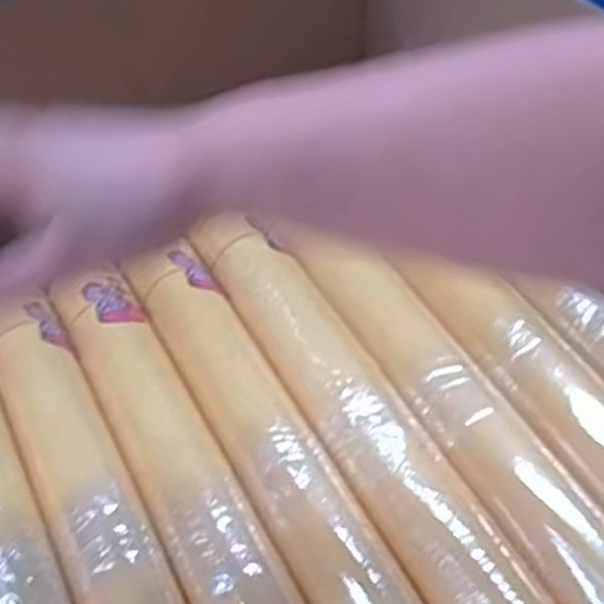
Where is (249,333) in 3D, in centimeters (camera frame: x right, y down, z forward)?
(-4.1, 2.5, 61.7)

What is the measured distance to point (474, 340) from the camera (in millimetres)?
598

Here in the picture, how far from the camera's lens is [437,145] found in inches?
12.99

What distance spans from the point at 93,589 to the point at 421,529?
19.9cm

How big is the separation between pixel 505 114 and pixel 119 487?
33.3cm

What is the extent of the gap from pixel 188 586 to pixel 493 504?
190 millimetres

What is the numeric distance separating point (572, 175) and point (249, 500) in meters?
0.287

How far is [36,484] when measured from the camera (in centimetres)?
51.2

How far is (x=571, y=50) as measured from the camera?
31.4 cm

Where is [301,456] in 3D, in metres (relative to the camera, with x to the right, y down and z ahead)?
(-0.001, 0.099, 0.519)

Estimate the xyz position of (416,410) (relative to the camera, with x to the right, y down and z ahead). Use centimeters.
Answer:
(7.7, 7.5, 56.2)

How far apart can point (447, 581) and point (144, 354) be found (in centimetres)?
26.5

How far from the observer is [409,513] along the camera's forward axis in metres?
0.504

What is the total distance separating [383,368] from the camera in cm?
58.9

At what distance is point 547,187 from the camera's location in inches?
13.26

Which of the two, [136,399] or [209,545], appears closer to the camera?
[209,545]

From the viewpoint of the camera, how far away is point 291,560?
48.3 cm

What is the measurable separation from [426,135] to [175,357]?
320mm

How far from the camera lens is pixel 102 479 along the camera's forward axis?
1.695ft
